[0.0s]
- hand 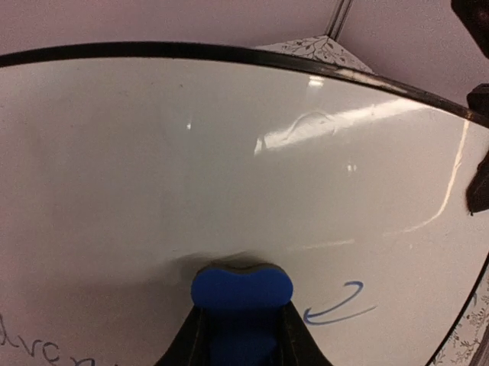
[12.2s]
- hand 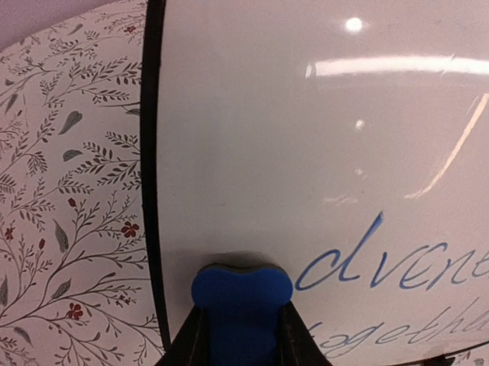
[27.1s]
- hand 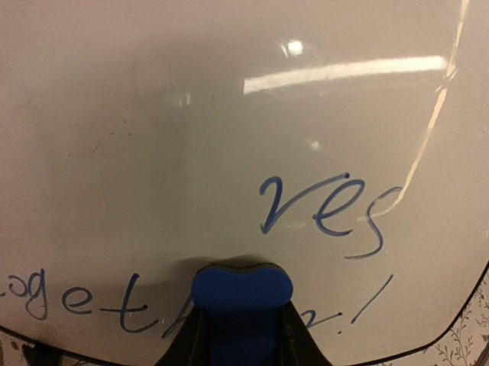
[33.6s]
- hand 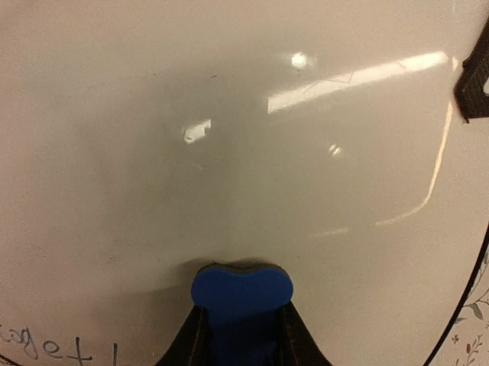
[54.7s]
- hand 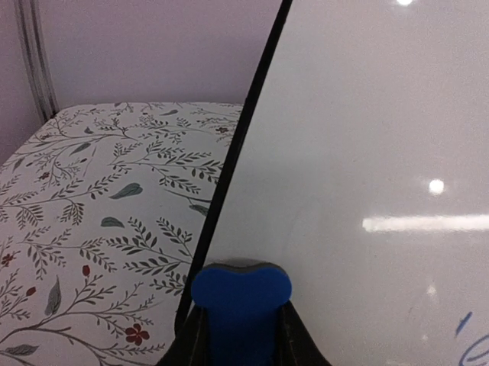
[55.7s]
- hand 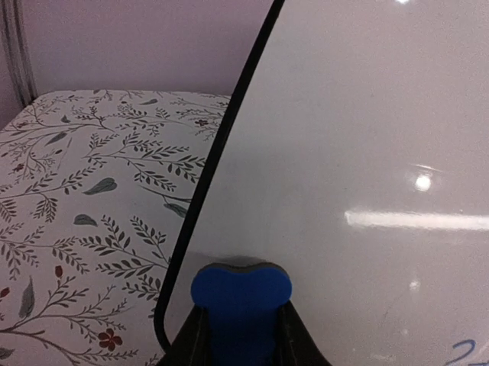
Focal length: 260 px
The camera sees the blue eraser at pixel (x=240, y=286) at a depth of 0.08 metres.
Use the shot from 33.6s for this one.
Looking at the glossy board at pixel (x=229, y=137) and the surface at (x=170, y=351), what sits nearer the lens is the surface at (x=170, y=351).
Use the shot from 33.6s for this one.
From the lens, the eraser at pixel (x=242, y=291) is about 0.08 metres away.
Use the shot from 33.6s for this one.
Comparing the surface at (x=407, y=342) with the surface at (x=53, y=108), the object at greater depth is the surface at (x=407, y=342).
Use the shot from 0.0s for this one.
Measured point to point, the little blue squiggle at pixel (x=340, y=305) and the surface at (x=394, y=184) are 0.06 metres apart.
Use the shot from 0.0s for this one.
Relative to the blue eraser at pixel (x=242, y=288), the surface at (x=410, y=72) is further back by 0.43 metres.
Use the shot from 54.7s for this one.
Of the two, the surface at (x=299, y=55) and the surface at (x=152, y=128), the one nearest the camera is the surface at (x=299, y=55).
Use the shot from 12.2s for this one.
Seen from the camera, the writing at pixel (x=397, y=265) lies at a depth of 0.10 metres.
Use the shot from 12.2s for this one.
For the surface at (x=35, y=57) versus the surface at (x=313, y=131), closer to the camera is the surface at (x=313, y=131).
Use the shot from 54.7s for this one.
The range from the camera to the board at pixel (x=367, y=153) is 0.10 metres.
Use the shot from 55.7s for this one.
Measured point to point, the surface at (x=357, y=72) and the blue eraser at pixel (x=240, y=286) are 0.10 metres apart.
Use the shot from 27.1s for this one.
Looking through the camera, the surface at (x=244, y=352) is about 0.08 metres away.
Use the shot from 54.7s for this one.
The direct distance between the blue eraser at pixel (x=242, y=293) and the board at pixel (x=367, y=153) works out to 0.07 metres.
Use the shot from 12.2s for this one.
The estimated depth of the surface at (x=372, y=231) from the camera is 0.09 metres.
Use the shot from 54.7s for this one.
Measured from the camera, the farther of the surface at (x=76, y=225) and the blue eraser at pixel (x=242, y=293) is the surface at (x=76, y=225).
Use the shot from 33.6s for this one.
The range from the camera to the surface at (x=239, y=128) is 0.09 metres.
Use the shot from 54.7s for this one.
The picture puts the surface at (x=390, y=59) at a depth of 0.10 metres.
